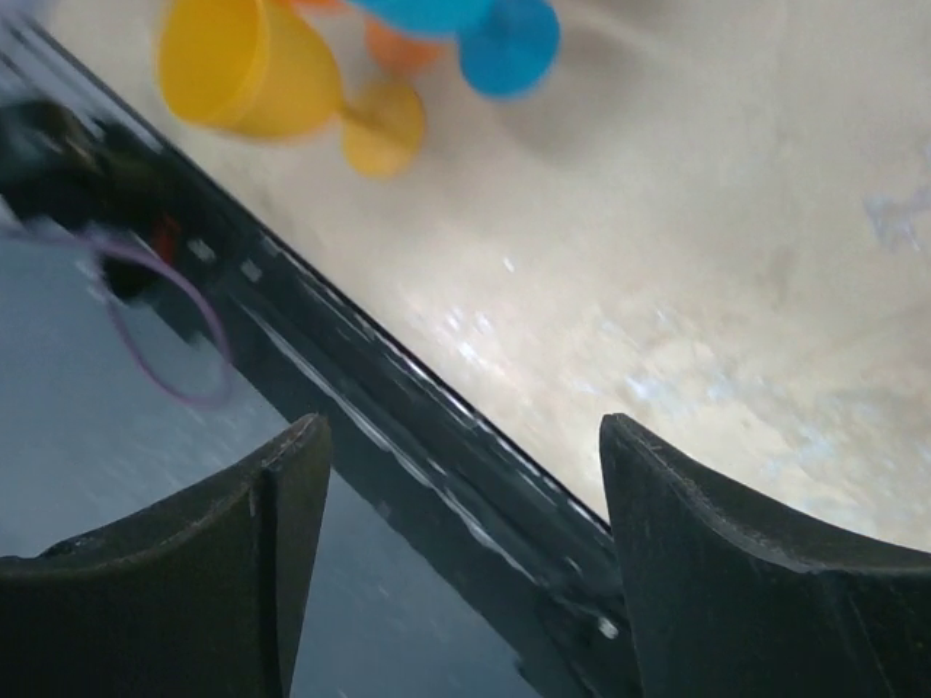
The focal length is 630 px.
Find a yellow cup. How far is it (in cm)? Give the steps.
Pixel: (221, 86)
Edges: (157, 69), (338, 69)
Span in pixels = 338 - 157 = 181 px
Physical span ≈ 10.0 cm
Depth = focal length × physical span / span in pixels = 630 × 10.0 / 181 = 34.8 cm
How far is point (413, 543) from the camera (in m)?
0.47
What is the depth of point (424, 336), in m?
0.47
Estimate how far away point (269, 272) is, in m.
0.53
